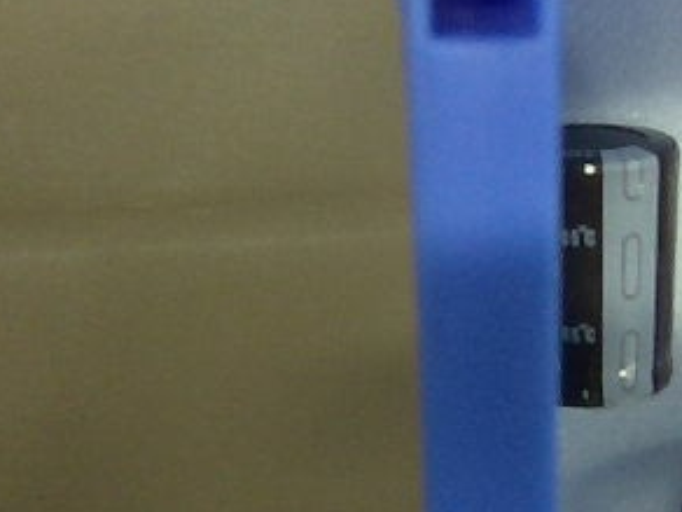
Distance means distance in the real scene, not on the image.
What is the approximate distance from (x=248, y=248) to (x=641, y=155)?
0.302 feet

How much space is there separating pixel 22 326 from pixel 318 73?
0.283ft

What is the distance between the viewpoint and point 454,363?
88 mm

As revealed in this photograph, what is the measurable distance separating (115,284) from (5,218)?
0.03 m

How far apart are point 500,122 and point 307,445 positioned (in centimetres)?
17.7

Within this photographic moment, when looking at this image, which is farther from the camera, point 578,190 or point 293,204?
point 293,204

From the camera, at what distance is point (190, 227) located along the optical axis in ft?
0.79

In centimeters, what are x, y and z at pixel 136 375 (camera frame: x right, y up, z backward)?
(-4.5, -2.7, -24.8)

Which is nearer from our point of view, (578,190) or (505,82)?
(505,82)

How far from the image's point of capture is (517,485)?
9.2 cm

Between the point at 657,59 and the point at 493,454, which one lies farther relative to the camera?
the point at 657,59

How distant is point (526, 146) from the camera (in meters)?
0.08

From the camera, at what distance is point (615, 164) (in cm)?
18.5

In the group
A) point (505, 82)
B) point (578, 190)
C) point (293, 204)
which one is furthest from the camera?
point (293, 204)

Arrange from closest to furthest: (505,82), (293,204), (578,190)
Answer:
(505,82) → (578,190) → (293,204)

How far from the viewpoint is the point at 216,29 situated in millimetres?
231

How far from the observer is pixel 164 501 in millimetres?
256

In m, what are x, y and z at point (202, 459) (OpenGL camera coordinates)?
(-0.031, -0.046, -0.252)

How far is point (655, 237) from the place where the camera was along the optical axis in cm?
19.0

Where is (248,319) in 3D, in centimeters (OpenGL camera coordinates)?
(-2.0, -1.4, -24.3)

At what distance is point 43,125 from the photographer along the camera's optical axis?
238mm

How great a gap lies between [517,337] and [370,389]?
16.0cm

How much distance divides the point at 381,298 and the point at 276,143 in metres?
0.04
